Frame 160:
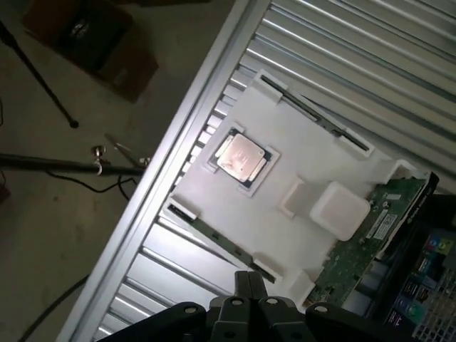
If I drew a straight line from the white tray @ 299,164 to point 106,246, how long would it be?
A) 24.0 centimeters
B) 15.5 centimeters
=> A)
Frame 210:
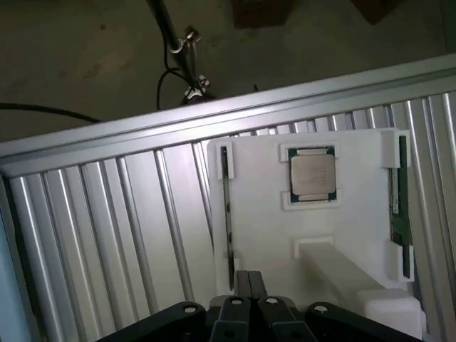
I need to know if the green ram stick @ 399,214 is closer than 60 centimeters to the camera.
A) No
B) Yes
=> B)
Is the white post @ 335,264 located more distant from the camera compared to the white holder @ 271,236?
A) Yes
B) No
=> B)
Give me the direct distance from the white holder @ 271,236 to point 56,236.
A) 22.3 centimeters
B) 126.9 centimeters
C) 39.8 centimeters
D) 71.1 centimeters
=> A)
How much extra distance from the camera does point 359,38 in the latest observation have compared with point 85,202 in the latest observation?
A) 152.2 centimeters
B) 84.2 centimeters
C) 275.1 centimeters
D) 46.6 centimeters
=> B)
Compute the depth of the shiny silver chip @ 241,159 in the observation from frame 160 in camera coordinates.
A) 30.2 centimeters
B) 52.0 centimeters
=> A)
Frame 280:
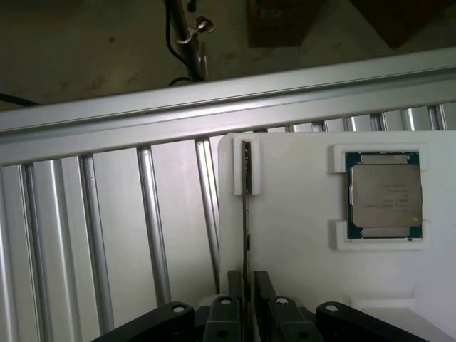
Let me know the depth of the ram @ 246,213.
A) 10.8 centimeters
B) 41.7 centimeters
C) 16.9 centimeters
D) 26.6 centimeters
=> C)
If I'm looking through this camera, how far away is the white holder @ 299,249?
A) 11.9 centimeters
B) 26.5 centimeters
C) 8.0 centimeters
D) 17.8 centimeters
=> D)
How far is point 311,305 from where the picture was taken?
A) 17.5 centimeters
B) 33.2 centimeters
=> A)
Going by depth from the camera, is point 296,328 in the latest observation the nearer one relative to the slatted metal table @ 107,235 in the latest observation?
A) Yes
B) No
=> A)
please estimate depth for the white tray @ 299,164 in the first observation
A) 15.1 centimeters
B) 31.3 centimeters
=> B)
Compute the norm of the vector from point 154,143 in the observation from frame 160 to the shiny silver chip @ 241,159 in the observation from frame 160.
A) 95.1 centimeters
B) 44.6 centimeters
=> A)
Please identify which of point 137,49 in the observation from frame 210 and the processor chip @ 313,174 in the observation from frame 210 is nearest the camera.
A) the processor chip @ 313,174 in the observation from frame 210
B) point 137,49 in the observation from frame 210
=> A)
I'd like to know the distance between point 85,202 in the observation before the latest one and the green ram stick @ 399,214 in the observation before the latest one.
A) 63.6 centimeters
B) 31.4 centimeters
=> B)
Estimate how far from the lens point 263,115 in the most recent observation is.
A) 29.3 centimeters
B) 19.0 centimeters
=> B)
